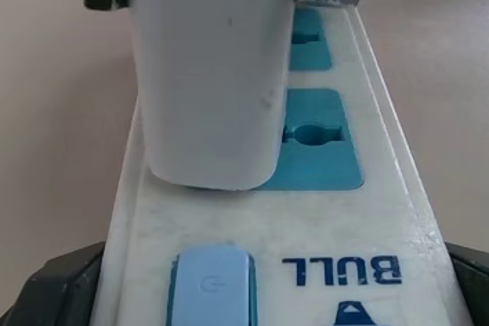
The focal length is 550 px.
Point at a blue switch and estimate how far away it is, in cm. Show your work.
Location: (209, 304)
Edge pixels: (169, 303), (253, 303)
Apparent size = 253 − 169 = 84 px
Real size ≈ 1.2 cm
Depth = focal length × real size ÷ apparent size = 550 × 1.2 ÷ 84 = 7.9 cm
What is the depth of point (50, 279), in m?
0.083
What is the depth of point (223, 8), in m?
0.072
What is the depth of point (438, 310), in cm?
8.1
